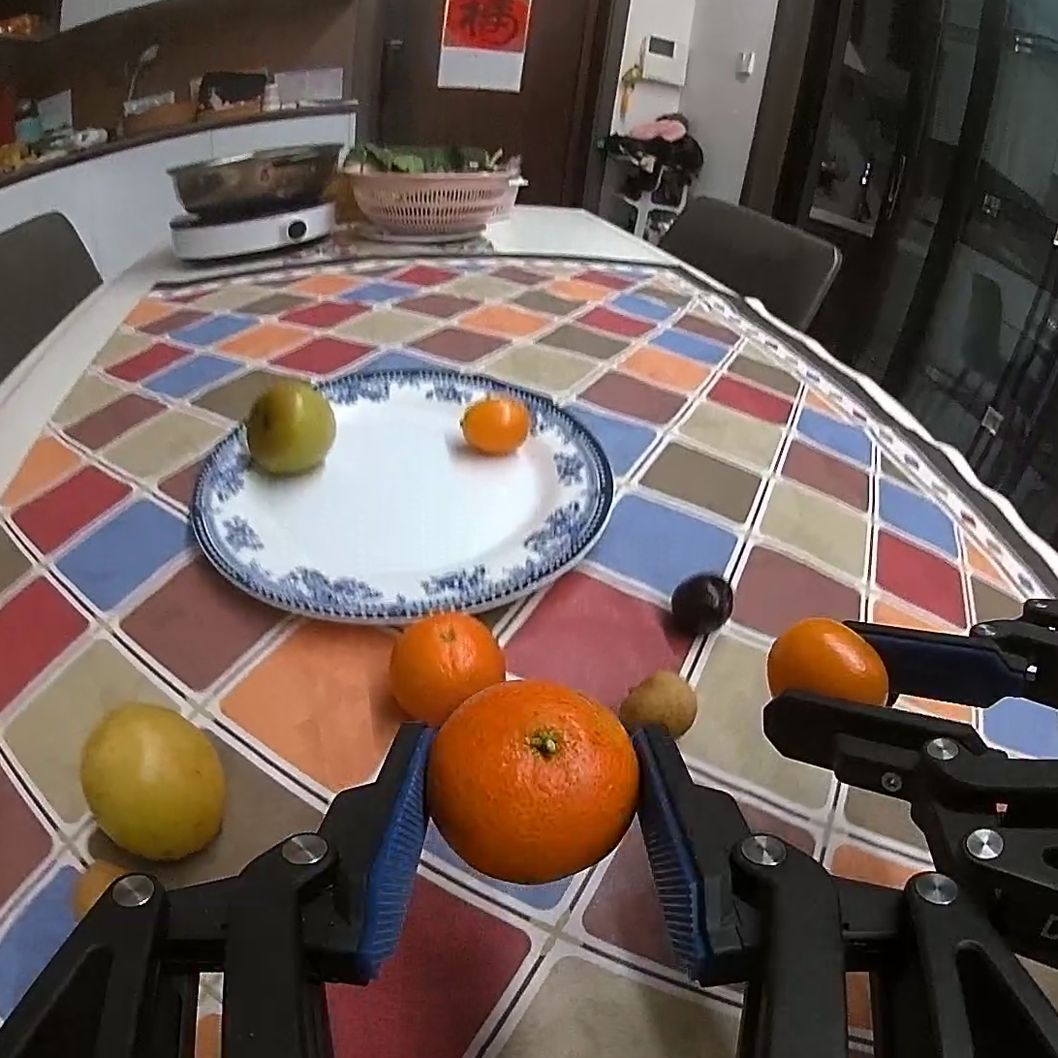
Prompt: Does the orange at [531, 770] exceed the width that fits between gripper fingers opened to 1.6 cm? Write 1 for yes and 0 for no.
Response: 1

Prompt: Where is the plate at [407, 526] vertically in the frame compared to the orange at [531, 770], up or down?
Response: Up

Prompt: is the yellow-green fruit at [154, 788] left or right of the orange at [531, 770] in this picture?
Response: Left

